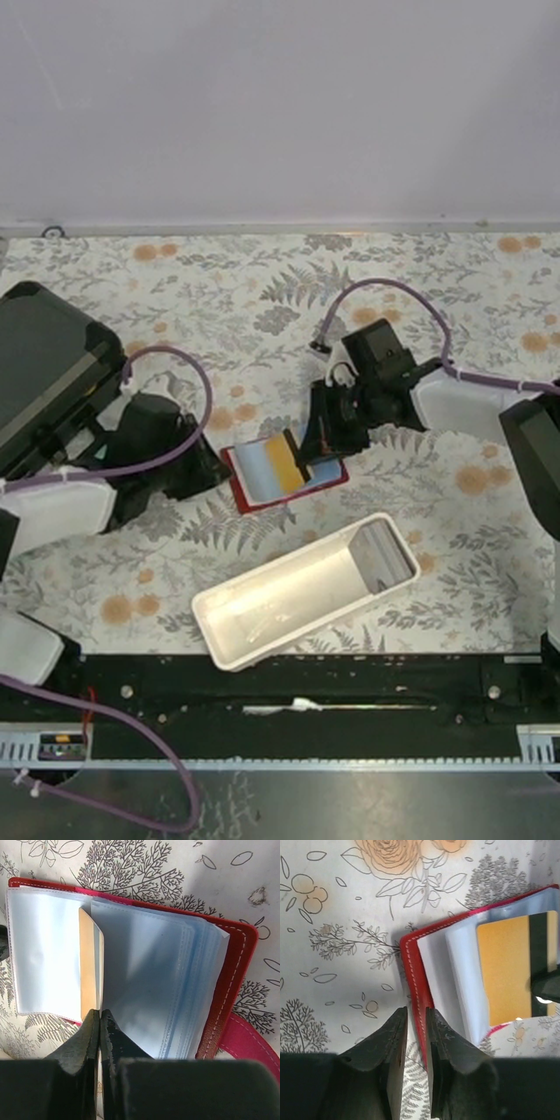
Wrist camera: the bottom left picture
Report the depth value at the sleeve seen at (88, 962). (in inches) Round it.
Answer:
6
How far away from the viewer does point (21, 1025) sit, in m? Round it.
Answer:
0.25
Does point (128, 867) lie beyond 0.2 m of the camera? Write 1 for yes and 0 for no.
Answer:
0
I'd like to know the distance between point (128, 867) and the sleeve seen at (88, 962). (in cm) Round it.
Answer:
5
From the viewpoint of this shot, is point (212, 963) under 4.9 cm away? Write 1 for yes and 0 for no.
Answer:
0
